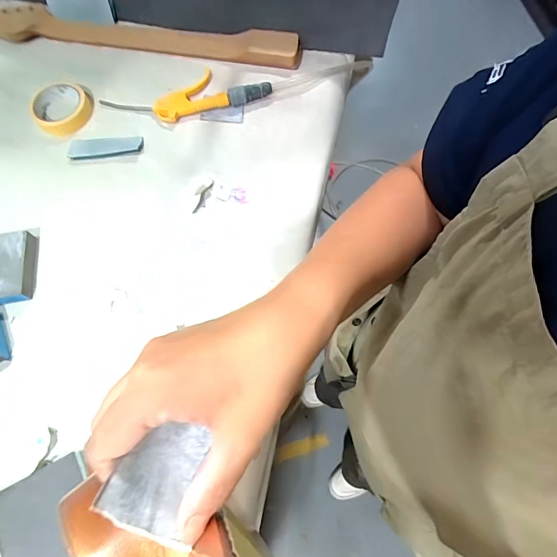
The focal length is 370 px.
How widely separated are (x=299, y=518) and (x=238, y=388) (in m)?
1.086

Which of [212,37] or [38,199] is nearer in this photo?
[38,199]

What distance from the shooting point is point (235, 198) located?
574mm

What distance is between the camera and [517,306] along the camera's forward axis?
0.148 m

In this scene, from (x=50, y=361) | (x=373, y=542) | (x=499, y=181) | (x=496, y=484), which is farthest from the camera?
(x=373, y=542)

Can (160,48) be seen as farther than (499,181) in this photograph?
Yes

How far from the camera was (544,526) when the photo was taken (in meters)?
0.141

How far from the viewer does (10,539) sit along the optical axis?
386mm

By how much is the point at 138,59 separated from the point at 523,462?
0.798 metres

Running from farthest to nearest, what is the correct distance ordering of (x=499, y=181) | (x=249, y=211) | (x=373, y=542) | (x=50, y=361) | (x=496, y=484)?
1. (x=373, y=542)
2. (x=249, y=211)
3. (x=50, y=361)
4. (x=499, y=181)
5. (x=496, y=484)

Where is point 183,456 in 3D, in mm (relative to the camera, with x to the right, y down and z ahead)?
(-47, 87, 182)

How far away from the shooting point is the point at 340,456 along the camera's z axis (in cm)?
110.3

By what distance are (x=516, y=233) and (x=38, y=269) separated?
1.903 feet

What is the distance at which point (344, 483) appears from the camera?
41.27 inches

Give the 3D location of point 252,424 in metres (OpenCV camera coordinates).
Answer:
(-0.012, 0.066, 0.168)

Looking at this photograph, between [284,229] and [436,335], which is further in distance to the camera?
[284,229]

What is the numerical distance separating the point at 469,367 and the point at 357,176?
140.7 cm

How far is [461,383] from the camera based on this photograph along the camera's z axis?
0.554ft

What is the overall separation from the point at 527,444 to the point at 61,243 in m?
0.584

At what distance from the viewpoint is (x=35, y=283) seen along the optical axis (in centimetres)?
51.8

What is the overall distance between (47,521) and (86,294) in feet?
0.861

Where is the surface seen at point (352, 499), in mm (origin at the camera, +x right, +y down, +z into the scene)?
(214, 635, 1064)

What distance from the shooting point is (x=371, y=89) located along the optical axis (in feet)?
4.317
